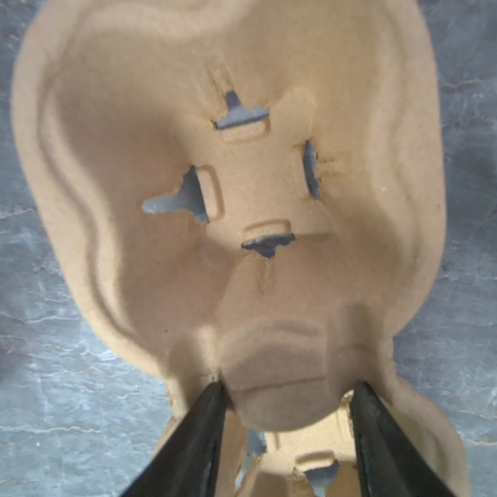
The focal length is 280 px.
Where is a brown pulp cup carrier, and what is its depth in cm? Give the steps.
Location: (132, 80)
Edges: (60, 263), (444, 233)
Apparent size = √((444 − 60)² + (263 − 233)²) = 385 px
Physical size ≈ 10.3 cm
Depth = focal length × physical size / apparent size = 280 × 10.3 / 385 = 7.5 cm
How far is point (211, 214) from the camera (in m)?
0.111
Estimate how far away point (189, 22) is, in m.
0.073
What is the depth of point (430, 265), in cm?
7.1
